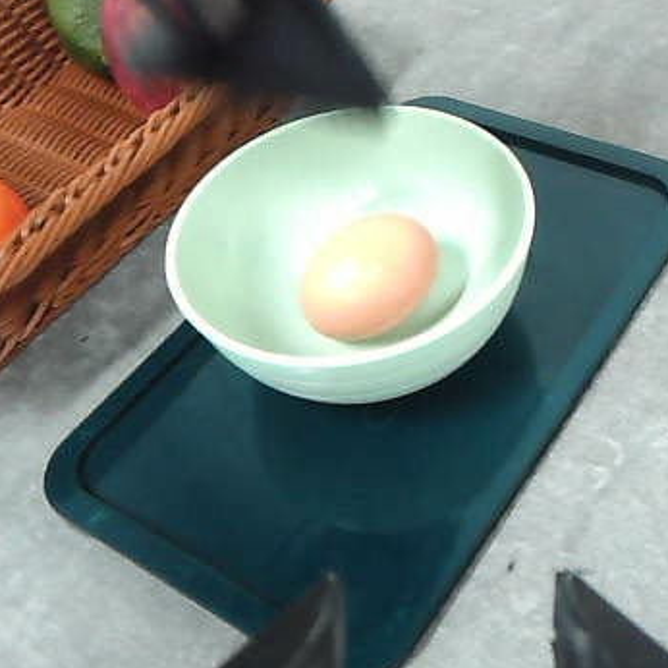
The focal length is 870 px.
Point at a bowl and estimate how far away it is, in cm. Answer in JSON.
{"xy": [259, 213], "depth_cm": 35.1}
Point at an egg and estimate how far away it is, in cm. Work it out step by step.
Position in the image: (371, 271)
Edges: (316, 330), (421, 225)
Span in the image = sqrt((421 - 316)^2 + (330 - 225)^2) = 148 px
Real span: about 5.9 cm
Depth = focal length * real span / span in the image = 870 * 5.9 / 148 = 34.7 cm
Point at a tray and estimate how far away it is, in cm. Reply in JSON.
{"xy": [242, 491], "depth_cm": 32.2}
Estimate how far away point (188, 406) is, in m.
0.35
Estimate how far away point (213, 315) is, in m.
0.32
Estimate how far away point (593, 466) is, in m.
0.32
